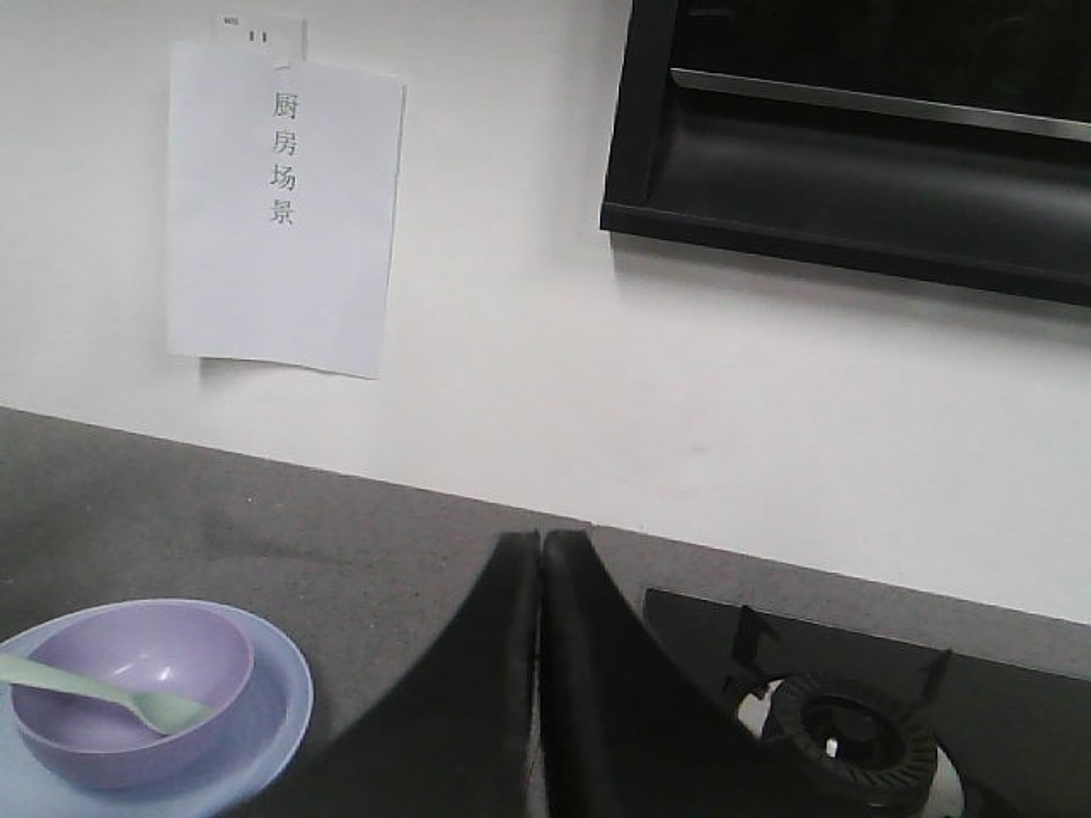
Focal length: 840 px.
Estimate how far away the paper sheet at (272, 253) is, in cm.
79.2
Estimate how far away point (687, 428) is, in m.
0.82
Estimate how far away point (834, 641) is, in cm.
70.5
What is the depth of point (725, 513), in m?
0.83
